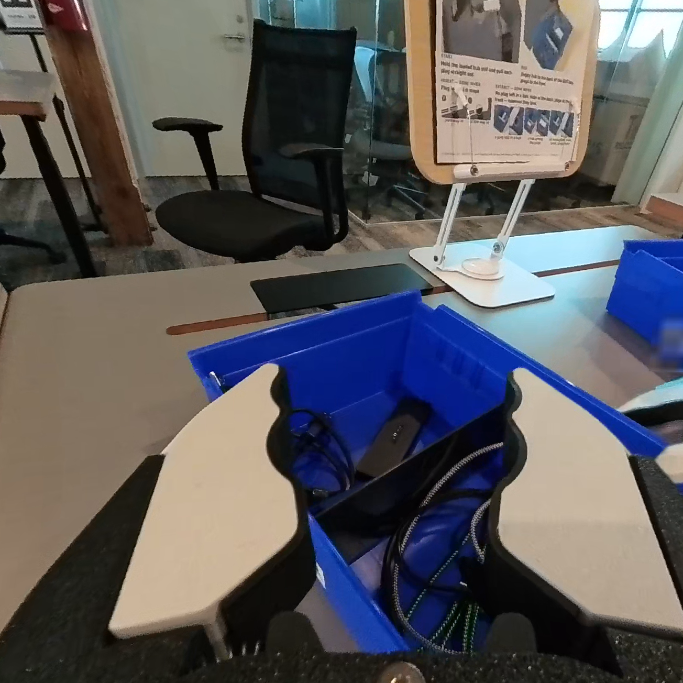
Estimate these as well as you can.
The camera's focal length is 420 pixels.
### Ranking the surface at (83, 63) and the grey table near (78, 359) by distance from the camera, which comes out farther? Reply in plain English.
Between the grey table near (78, 359) and the surface at (83, 63), the one that lies farther from the camera is the surface at (83, 63).

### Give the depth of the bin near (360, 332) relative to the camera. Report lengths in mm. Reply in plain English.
The depth of the bin near (360, 332) is 383 millimeters.

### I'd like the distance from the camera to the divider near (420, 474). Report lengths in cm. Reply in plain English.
The range from the camera to the divider near (420, 474) is 27.3 centimeters.

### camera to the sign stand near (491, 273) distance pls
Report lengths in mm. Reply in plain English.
From where the picture was taken, the sign stand near (491, 273) is about 682 millimeters away.

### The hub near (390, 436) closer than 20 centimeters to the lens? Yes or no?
no

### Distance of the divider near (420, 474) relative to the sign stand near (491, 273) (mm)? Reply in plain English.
Taking depth into account, the sign stand near (491, 273) and the divider near (420, 474) are 496 millimeters apart.

